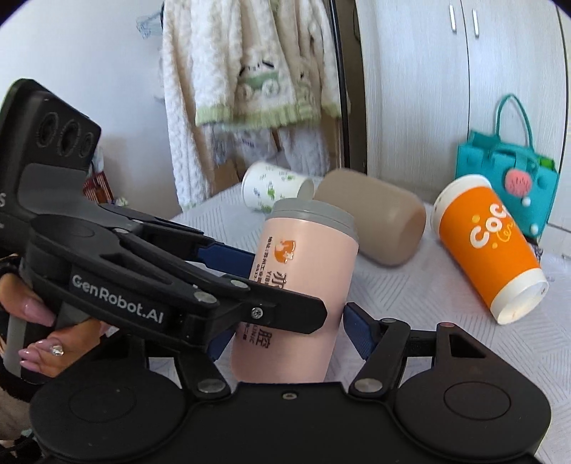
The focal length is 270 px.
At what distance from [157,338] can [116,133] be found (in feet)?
4.591

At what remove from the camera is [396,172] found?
855 mm

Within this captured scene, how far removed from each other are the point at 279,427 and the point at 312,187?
332 mm

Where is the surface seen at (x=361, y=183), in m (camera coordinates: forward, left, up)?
(0.259, -0.073, 0.067)

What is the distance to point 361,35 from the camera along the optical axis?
63.5 centimetres

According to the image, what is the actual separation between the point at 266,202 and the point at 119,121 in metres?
1.206

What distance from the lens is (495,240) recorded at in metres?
0.178

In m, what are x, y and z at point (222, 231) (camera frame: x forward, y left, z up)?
(0.350, 0.090, 0.024)

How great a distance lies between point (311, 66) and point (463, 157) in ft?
1.774

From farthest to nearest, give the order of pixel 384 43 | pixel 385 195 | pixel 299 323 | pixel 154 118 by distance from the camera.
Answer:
pixel 154 118 > pixel 384 43 > pixel 385 195 > pixel 299 323

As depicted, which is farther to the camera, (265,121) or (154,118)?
(154,118)

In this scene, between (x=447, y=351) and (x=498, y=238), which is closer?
(x=447, y=351)

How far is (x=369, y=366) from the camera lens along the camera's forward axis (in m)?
0.064

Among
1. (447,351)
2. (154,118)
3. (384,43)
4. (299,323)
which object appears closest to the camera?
(447,351)

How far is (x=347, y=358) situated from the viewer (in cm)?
18.1

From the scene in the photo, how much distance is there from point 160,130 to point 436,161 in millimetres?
1319

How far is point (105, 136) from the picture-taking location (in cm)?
99.1

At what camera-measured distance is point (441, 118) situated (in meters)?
0.658

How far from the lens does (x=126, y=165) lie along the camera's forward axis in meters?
1.136

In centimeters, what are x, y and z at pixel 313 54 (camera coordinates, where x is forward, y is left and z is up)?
(69.9, -7.7, 63.7)

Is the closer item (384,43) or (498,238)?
(498,238)

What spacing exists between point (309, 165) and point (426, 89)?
542 millimetres

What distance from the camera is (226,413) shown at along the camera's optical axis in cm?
4.8
